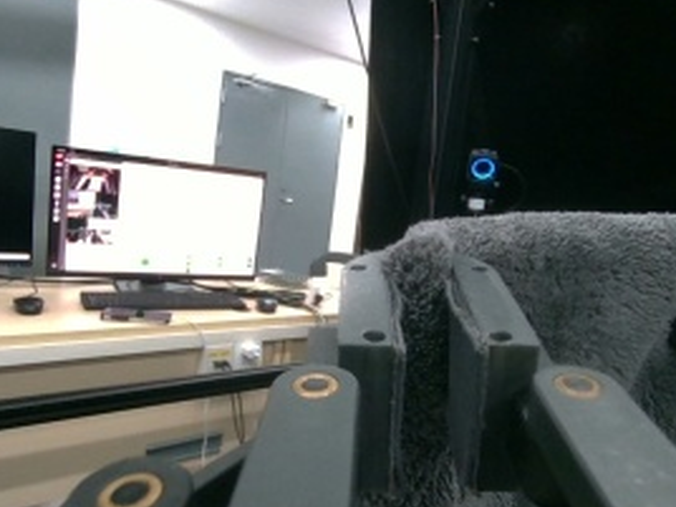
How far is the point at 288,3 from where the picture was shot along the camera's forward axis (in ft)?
15.32

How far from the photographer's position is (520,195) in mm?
1366

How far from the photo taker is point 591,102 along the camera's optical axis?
3.951 feet

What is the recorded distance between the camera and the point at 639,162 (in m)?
1.13

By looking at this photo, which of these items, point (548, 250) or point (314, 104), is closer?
point (548, 250)

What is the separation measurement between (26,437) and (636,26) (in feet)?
5.25

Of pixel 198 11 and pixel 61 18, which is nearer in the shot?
pixel 61 18

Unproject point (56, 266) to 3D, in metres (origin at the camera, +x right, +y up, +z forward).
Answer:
(-0.793, -0.036, 1.570)

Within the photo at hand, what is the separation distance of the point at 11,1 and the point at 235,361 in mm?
1218

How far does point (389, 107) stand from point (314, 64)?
424.4 cm

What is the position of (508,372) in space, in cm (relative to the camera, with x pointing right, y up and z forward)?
(2.2, -1.6, 7.1)

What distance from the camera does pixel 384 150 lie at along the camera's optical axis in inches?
54.62

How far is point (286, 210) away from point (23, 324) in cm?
423.5

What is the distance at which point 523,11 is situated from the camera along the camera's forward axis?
132.3 centimetres

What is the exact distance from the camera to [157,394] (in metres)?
1.05

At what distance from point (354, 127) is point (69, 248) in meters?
4.43

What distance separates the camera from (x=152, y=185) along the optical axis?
166.1 centimetres

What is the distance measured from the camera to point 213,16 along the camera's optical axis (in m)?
4.68

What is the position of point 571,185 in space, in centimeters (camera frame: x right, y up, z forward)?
(54.4, 15.9, 125.8)

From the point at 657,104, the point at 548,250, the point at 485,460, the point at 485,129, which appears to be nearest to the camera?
the point at 485,460

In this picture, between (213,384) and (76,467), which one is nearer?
(213,384)

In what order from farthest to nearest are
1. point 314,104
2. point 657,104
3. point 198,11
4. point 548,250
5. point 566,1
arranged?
point 314,104
point 198,11
point 566,1
point 657,104
point 548,250

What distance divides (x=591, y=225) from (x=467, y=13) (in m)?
1.32
